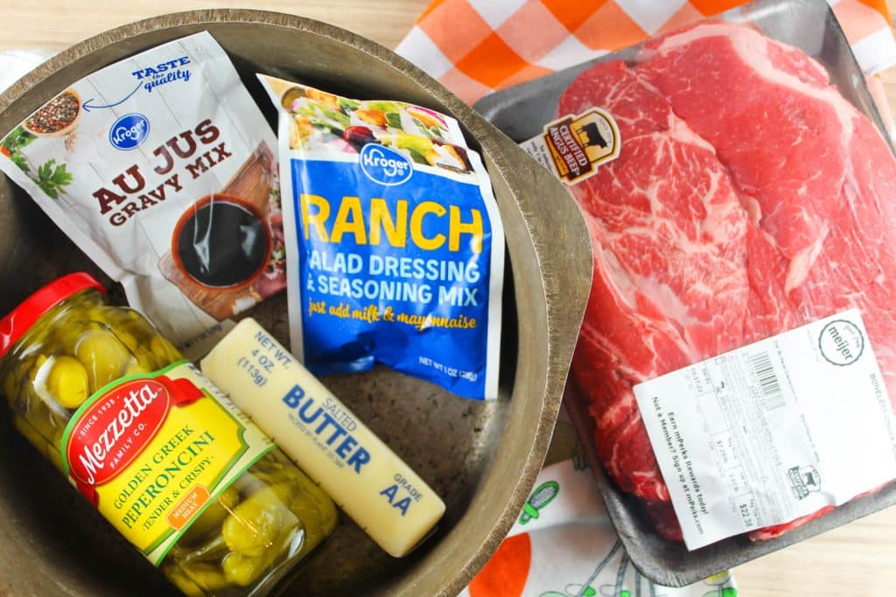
Distance from the barcode at (767, 381) to the jar label at (158, 452)?
Answer: Roughly 263 mm
Compute the norm of the vector from the stick of salted butter at (324, 438) to the mezzetta logo at (115, 430).
Answer: Roughly 86 mm
What is the true length of the stick of salted butter, not its size in pixels?
Answer: Roughly 121 mm
